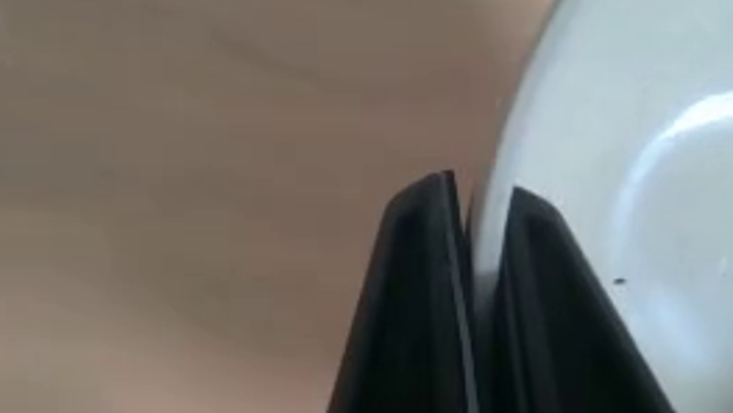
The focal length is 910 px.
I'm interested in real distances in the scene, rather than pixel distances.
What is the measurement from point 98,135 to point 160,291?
3.3 centimetres

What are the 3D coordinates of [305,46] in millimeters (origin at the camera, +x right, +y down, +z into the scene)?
(-14, -35, 206)

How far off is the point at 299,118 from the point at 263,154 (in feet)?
0.041

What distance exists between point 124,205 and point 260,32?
5.1 centimetres

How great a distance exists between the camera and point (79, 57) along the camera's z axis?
0.608ft

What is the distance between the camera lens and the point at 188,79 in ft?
0.630

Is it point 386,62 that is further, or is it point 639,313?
point 386,62

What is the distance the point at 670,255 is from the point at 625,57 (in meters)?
0.038

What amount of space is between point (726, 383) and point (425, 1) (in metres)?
0.115

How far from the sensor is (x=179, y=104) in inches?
7.46

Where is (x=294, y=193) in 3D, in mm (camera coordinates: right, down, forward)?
(-15, -2, 192)

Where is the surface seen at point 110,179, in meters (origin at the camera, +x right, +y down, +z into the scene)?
(-0.049, -0.005, 0.178)

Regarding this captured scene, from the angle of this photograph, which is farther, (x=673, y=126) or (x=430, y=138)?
(x=430, y=138)

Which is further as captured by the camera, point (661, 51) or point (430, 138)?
point (430, 138)

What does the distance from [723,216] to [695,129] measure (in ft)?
0.054

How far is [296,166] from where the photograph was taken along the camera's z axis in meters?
0.194

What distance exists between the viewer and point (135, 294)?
6.77 inches

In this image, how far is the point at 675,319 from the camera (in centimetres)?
15.8

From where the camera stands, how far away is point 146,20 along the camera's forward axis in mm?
193

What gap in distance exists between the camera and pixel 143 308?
17.2 centimetres

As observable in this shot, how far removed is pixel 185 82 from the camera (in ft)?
0.630
